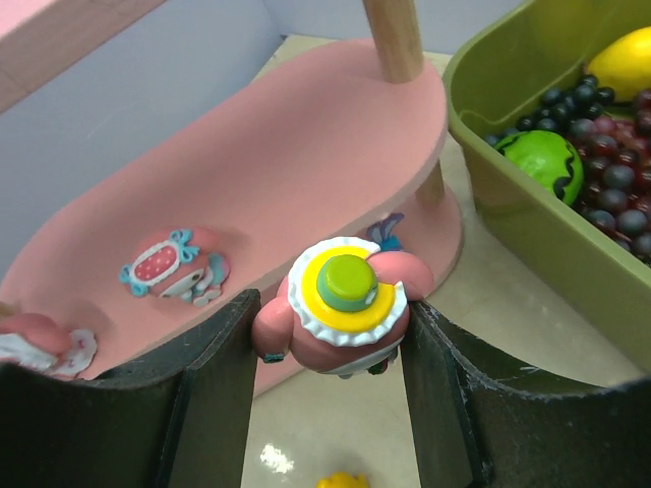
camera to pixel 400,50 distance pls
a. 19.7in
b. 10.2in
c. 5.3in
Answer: b.
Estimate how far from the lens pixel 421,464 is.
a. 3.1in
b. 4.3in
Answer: b.
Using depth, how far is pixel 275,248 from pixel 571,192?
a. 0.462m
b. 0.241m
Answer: b.
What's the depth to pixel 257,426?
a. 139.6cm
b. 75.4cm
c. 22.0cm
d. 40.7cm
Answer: d.
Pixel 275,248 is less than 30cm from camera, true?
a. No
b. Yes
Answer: b.
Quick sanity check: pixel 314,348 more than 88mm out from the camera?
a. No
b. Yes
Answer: b.
